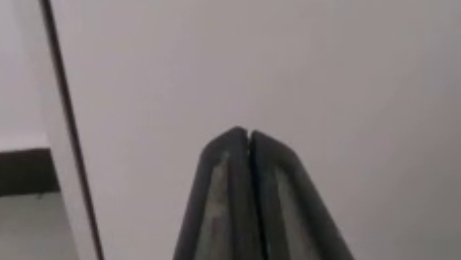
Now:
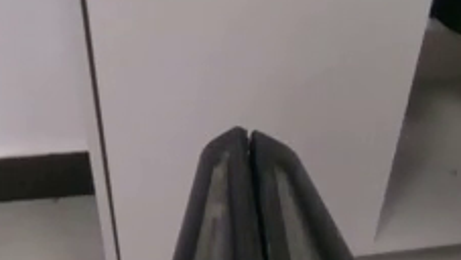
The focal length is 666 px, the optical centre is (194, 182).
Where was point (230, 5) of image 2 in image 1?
[307, 74]
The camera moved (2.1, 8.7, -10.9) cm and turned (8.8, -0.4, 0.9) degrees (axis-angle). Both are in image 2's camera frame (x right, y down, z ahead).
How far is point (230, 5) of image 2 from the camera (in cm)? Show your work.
Match in image 1: (307, 74)
Lens distortion: small
With the camera's turn undone = (307, 74) rotated by (-8.8, 0.4, -0.9) degrees = (309, 175)
Parallax in y = 175 − 5 = 170 px
Pixels from centre = 175 − 182 = -7 px
Depth = (focal length × move down − pixels from centre × move ahead) / parallax = (666 × 8.7 − (-7) × (-10.9)) / 170 = (5794.2 − 76.3) / 170 = 5717.9 / 170 = 33.6 cm
